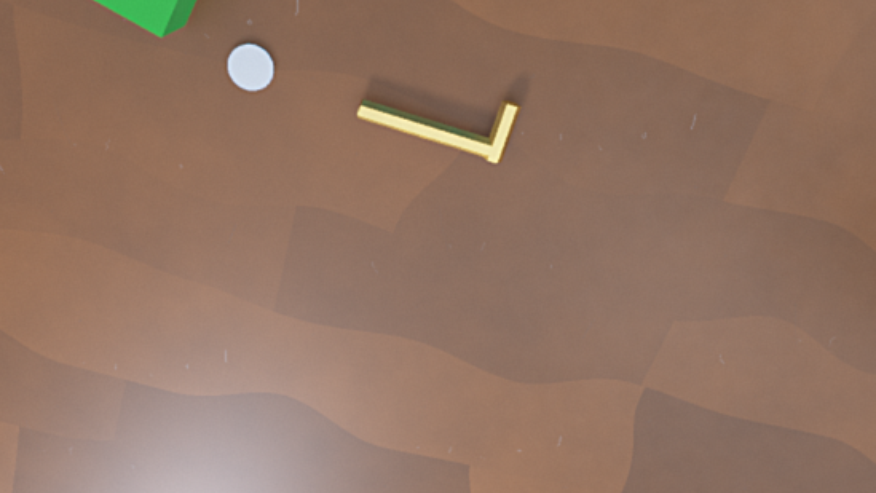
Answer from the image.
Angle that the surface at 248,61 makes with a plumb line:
90°
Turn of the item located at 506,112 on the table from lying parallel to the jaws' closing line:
17°
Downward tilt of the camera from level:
66°
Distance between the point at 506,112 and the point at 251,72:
5 inches
